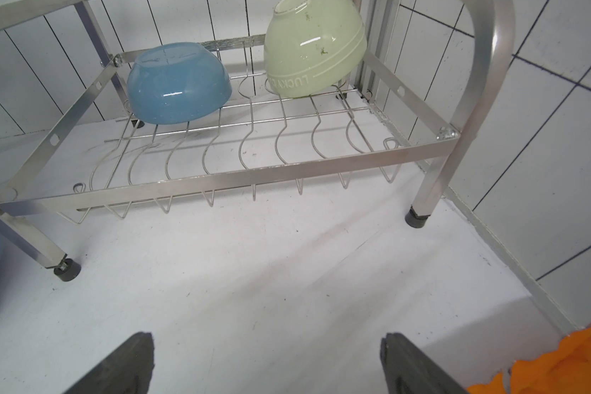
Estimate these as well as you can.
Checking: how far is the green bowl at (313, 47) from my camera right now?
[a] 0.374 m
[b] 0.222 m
b
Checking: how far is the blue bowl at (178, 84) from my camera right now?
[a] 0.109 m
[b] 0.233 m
b
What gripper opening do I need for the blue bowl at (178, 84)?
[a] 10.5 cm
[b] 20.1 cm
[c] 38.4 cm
a
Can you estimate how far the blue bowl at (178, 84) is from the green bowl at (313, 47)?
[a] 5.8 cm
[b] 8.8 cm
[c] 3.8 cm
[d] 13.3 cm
d
